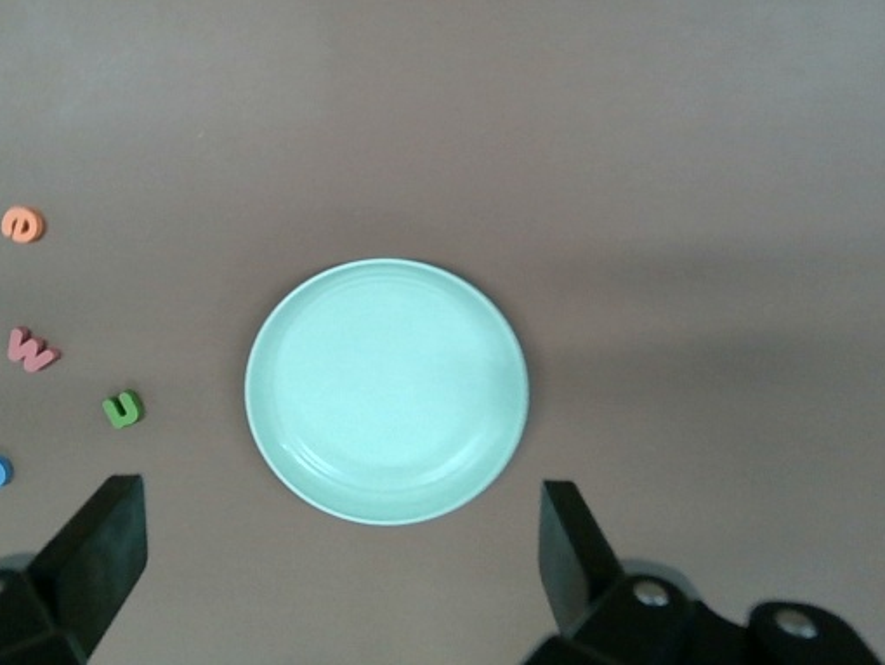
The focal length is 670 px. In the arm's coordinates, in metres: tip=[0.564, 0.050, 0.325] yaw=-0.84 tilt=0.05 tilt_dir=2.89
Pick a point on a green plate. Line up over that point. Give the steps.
Green plate: pixel (386, 391)
Spot straight below the gripper: (390, 273)
Offset right in the image ≈ -0.004 m
Offset up in the image ≈ -0.090 m
Image right, in the arm's axes = (cos(yaw), sin(yaw)) = (cos(-0.84), sin(-0.84)) = (0.667, -0.745)
Image up, in the arm's axes = (-sin(yaw), cos(yaw)) = (0.745, 0.667)
Move = offset right · image right + offset up · image up = -0.004 · (0.667, -0.745) + (-0.090) · (0.745, 0.667) = (-0.070, -0.057) m
Target = tip + move = (0.564, 0.050) + (-0.070, -0.057) = (0.494, -0.007) m
Length of the move = √((-0.070)² + (-0.057)²) = 0.090 m
Already lined up (within 0.02 m)? 0.090 ≥ 0.02, so no
